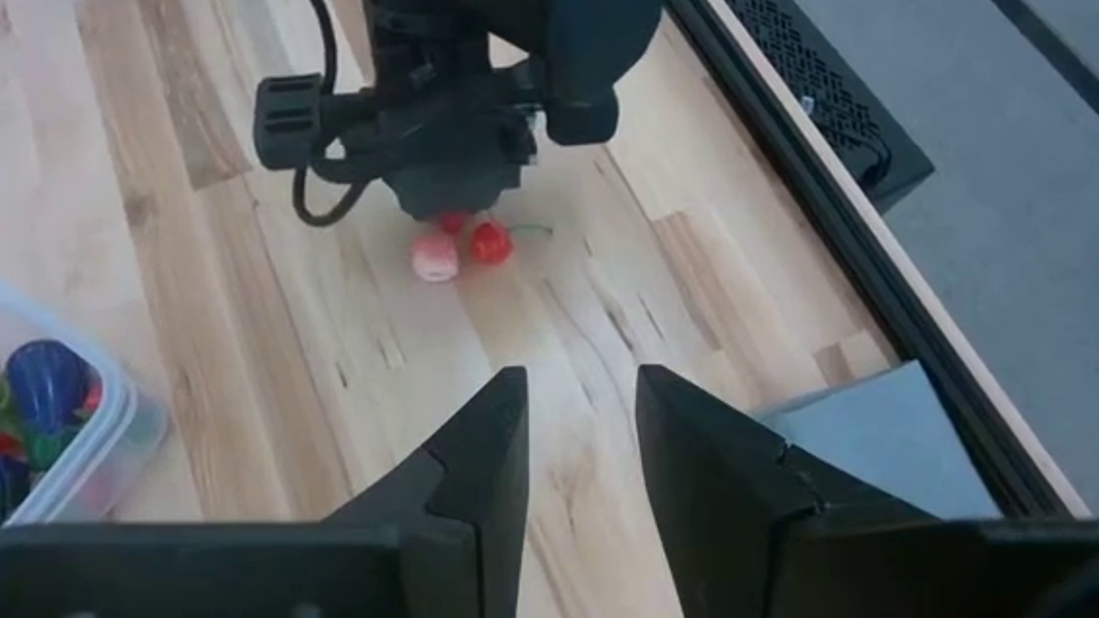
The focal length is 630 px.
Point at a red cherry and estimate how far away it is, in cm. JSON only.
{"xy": [489, 239], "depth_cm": 38.5}
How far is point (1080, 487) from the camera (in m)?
1.17
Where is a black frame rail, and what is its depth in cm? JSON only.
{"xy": [1028, 498], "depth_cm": 33.4}
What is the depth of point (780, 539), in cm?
5.8
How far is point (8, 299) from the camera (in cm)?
29.2
